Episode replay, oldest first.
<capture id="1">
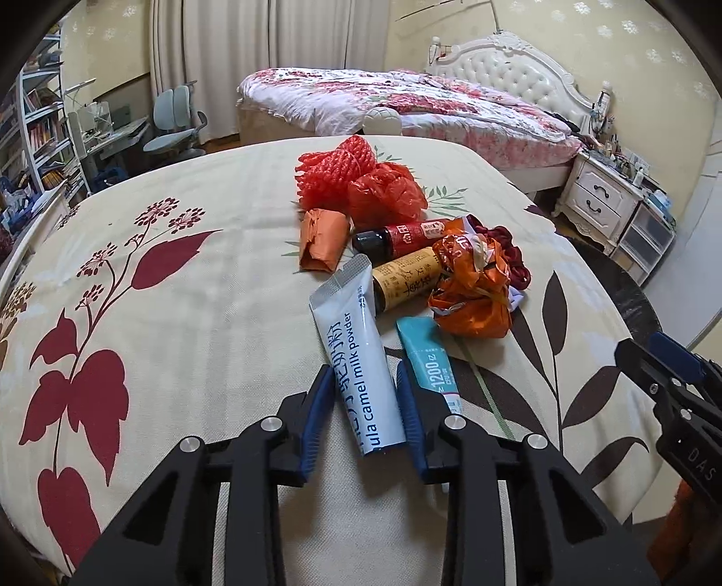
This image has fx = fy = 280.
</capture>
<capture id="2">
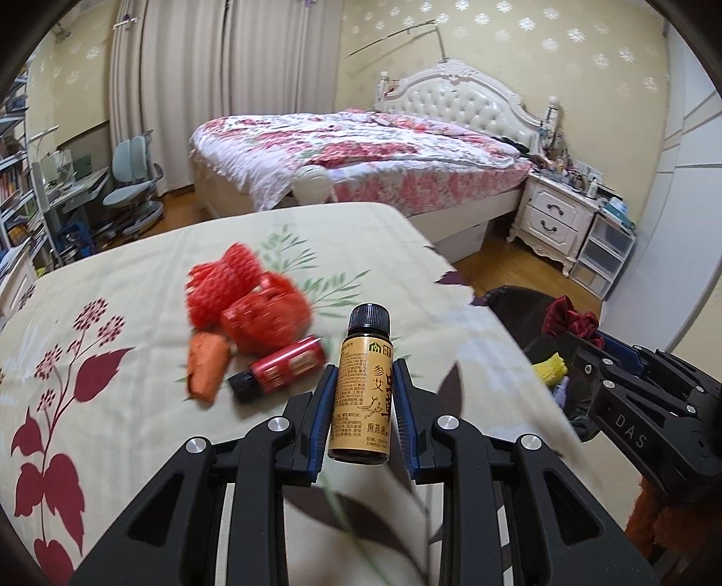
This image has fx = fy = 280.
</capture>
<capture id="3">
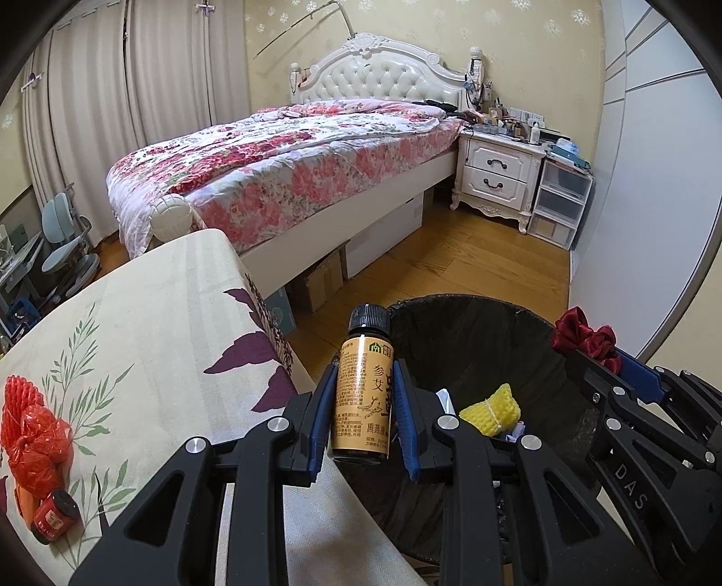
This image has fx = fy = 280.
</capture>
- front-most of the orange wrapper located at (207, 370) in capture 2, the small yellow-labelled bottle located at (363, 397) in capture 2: the small yellow-labelled bottle
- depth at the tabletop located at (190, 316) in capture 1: 0.144 m
